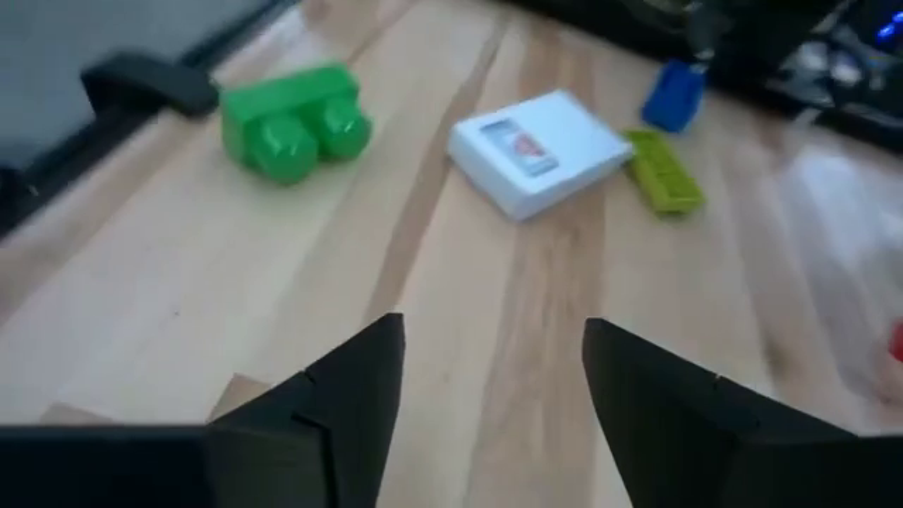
The real-world length of the flat lime brick at x=663, y=168 comes to approximately 2.6 inches.
The z-distance from the camera to the blue brick at x=675, y=92 is 13.0 inches.
The depth of the green brick at x=294, y=120 is 8.1 inches.
Seen from the camera, the white card box at x=538, y=150 lies at a depth of 9.8 inches.
